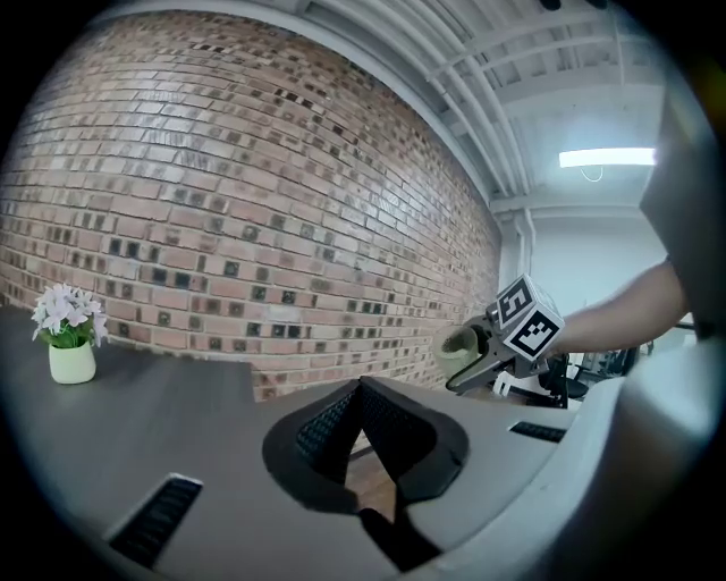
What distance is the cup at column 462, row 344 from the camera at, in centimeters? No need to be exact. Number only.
26
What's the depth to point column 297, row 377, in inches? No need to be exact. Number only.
23
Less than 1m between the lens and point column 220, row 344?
Yes
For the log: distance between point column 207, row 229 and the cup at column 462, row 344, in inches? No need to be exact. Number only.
27
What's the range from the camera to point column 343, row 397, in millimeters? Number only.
80
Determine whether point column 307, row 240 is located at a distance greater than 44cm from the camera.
Yes
